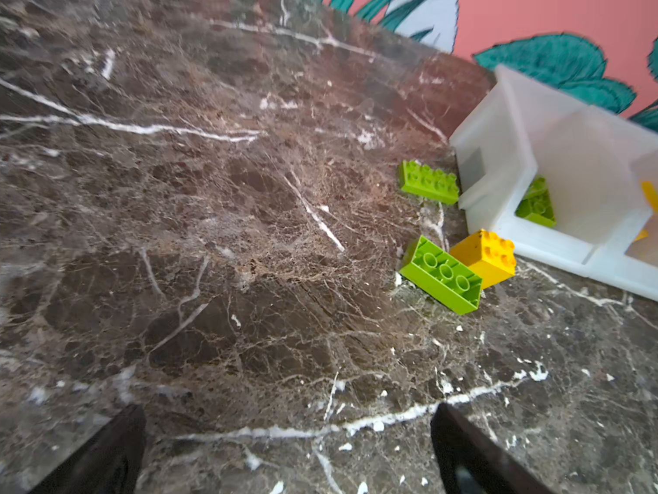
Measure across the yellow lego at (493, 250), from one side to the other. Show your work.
Real size: about 3.9 cm
Edge pixels: (472, 270), (505, 240)
Size in pixels = sqrt((505 - 472)^2 + (270 - 240)^2) = 45 px
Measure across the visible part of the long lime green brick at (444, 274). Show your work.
Real size: about 3.9 cm
Edge pixels: (430, 295), (455, 259)
Size in pixels = sqrt((455 - 430)^2 + (295 - 259)^2) = 44 px
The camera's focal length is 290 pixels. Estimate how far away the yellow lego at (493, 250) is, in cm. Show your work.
Depth = focal length * real size / size in pixels = 290 * 3.9 / 45 = 25.1 cm
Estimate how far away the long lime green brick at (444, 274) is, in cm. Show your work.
Depth = focal length * real size / size in pixels = 290 * 3.9 / 44 = 25.7 cm
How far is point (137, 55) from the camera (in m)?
0.292
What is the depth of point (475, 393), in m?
0.230
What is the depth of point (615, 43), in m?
0.480
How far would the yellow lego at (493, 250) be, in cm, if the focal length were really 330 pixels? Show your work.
Depth = focal length * real size / size in pixels = 330 * 3.9 / 45 = 28.6 cm
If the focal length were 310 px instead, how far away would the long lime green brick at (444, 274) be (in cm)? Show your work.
Depth = focal length * real size / size in pixels = 310 * 3.9 / 44 = 27.5 cm
